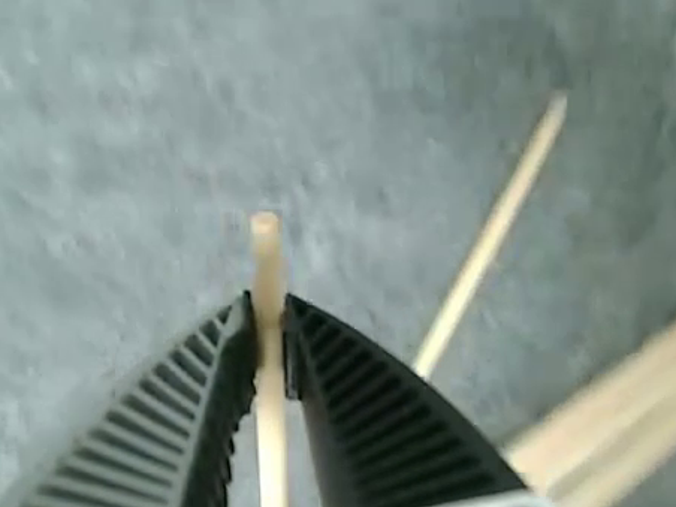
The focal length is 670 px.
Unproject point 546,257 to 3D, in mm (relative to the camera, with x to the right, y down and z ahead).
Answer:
(71, 1, 231)

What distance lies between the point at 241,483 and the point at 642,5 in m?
0.21

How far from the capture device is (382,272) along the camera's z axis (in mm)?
236

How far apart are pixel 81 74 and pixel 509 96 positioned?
148 millimetres

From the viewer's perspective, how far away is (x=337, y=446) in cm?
9.5

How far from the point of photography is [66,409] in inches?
9.82

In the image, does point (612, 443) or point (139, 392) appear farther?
point (612, 443)

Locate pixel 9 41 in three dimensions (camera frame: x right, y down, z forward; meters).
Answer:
(-0.115, -0.075, 0.236)

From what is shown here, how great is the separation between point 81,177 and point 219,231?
0.174 ft

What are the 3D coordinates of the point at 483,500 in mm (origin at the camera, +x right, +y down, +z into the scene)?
(18, 30, 84)

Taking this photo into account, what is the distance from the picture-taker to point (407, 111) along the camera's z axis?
9.03 inches

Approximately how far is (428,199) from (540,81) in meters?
0.05

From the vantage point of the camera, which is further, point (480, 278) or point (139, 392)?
point (480, 278)

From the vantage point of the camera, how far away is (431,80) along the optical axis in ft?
0.75

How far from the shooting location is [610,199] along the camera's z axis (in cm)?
22.7

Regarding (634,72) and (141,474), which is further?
(634,72)

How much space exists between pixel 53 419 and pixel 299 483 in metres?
0.09

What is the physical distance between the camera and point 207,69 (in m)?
0.23

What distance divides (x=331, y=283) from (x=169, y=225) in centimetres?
6.1

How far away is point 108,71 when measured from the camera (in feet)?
0.77

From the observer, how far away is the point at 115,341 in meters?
0.24
